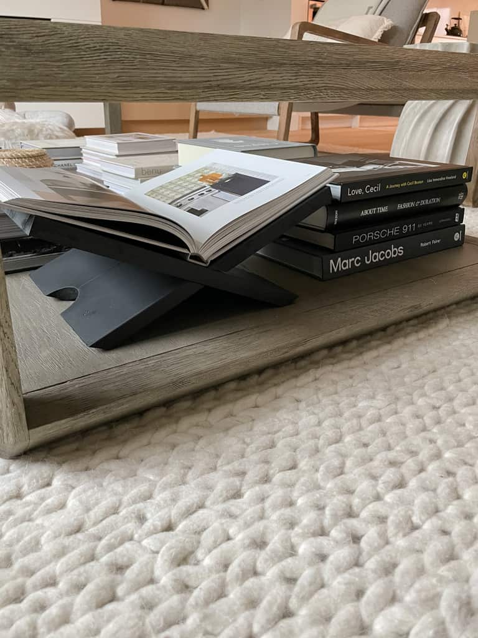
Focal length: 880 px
How far back from the lens is the light grey book at x=244, y=147?
[1] 1.47 m
[2] 3.22 m
[1]
How much farther than the black x-shaped book stand at x=145, y=274 is the white cushion at x=352, y=28 from the camera?
[1] 2.11 m
[2] 3.80 m
[3] 6.84 m
[4] 12.32 m
[1]
Out of the black hardcover book at x=360, y=257 and the spot at pixel x=450, y=494, which one is the farther away?
[1] the black hardcover book at x=360, y=257
[2] the spot at pixel x=450, y=494
[1]
What's the distance to the stack of black books at x=376, y=215 from the camera position?
[1] 0.67 m
[2] 1.36 m
[2]
How long would a straight line from the black x-shaped book stand at x=145, y=274 to the stack of black books at x=376, y=215 be?
[1] 0.39 m
[2] 0.65 m
[1]
The open book page at x=219, y=190 and the spot at pixel x=200, y=488: which one is nearer to the camera?
[1] the open book page at x=219, y=190
[2] the spot at pixel x=200, y=488
[2]
Tell me the distance from the viewpoint to the spot at pixel x=355, y=358.
[1] 1.75 m
[2] 0.59 m
[3] 0.85 m
[4] 1.22 m
[4]
